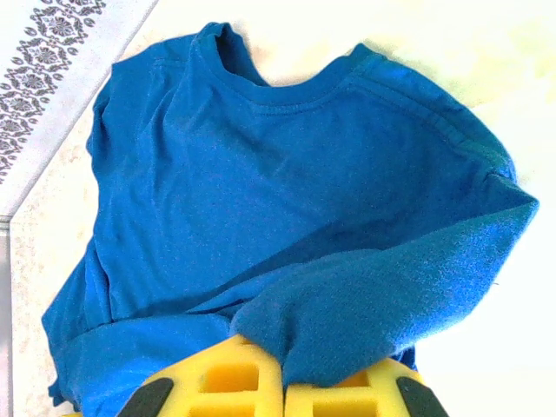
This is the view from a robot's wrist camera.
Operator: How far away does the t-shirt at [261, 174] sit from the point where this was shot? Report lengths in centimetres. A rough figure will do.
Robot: approx. 28 centimeters
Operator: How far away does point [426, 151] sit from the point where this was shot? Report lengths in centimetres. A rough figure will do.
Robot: approx. 21 centimeters
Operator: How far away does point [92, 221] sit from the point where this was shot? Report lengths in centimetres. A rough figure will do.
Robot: approx. 51 centimeters
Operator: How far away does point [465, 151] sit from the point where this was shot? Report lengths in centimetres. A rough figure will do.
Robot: approx. 19 centimeters
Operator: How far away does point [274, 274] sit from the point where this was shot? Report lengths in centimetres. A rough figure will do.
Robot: approx. 26 centimeters
